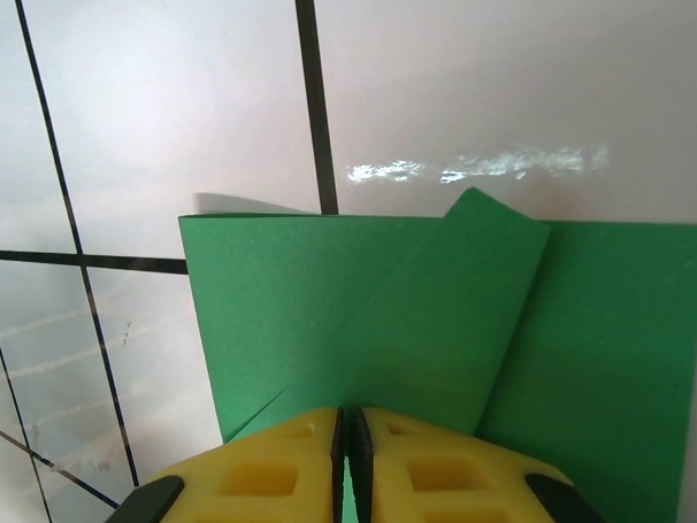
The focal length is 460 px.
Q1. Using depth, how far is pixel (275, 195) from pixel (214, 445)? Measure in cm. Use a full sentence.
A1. The distance from pixel (275, 195) to pixel (214, 445) is 8 centimetres.

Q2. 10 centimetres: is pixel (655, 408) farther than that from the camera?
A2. No

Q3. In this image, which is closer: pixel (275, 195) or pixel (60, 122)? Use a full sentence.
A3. Comparing pixel (275, 195) with pixel (60, 122), the nearer to the camera is pixel (275, 195).

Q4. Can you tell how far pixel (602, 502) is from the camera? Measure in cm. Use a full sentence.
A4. From the viewpoint of this photo, pixel (602, 502) is 7 centimetres away.

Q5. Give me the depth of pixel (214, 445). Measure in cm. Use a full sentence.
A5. The distance between the camera and pixel (214, 445) comes out to 13 centimetres.

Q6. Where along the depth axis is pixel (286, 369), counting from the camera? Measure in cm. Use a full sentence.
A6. Pixel (286, 369) has a depth from the camera of 10 centimetres.

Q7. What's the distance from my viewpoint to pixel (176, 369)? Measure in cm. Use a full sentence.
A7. Pixel (176, 369) sits 13 centimetres from the camera.

